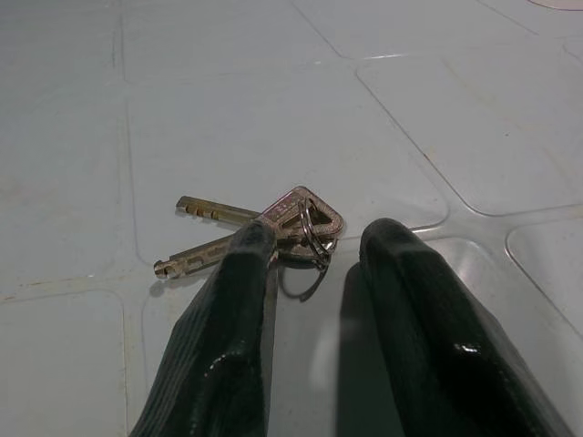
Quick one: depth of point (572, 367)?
9.3 centimeters.
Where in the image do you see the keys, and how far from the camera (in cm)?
(290, 210), 12.2 centimeters
